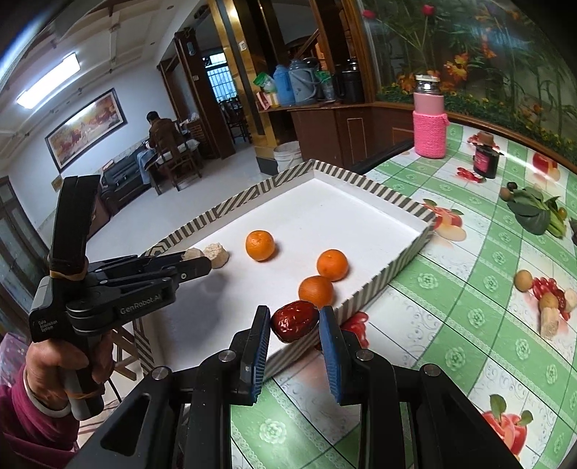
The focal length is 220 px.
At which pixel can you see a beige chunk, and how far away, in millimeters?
(217, 254), 252 millimeters

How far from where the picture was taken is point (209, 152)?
3.61m

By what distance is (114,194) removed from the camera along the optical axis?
10.702 feet

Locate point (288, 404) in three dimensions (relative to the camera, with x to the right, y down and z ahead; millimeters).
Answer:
(-1, 133, 139)

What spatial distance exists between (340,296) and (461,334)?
4.93 inches

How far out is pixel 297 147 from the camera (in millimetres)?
1900

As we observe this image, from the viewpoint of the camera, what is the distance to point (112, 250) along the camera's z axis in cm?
220.4

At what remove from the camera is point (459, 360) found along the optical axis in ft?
0.40

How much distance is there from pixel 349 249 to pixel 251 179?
236.9 cm

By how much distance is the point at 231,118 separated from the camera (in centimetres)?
380.1

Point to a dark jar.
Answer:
(485,162)

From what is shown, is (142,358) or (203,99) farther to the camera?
(203,99)

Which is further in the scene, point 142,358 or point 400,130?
point 400,130

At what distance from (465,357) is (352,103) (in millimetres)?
1492

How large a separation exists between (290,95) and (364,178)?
60.34 inches

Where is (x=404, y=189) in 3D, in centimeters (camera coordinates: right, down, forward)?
(19.1, -7.9, 33.2)

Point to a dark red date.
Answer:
[294,320]

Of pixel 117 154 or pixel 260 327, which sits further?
pixel 117 154

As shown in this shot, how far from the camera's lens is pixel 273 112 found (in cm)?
185.5

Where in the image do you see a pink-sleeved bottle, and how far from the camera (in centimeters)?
(430, 120), 34.8 centimeters

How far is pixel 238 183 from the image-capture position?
8.142 ft

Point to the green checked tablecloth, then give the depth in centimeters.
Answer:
[452, 325], 15.0 centimeters
